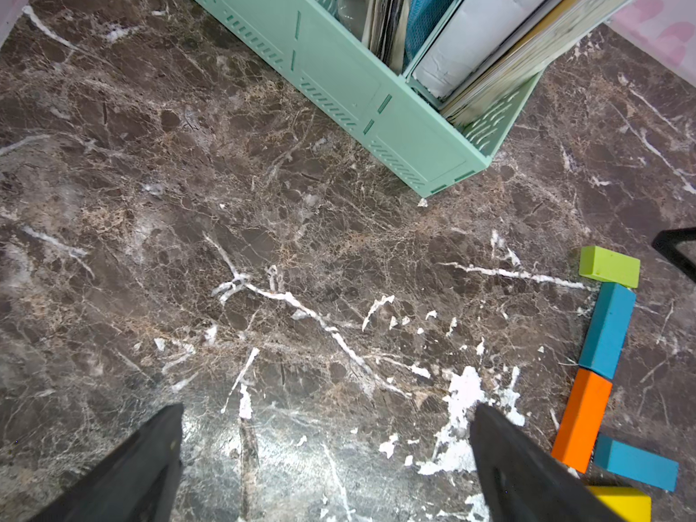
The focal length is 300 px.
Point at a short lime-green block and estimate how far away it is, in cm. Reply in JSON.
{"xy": [604, 266], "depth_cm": 31.3}
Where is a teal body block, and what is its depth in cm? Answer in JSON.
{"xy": [616, 301], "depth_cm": 30.7}
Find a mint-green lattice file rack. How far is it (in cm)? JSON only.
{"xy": [276, 18], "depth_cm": 22.0}
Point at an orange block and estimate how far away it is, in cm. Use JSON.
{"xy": [592, 389], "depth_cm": 30.2}
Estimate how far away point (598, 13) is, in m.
0.17
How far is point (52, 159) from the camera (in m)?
0.24
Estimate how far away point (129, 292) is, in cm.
24.2
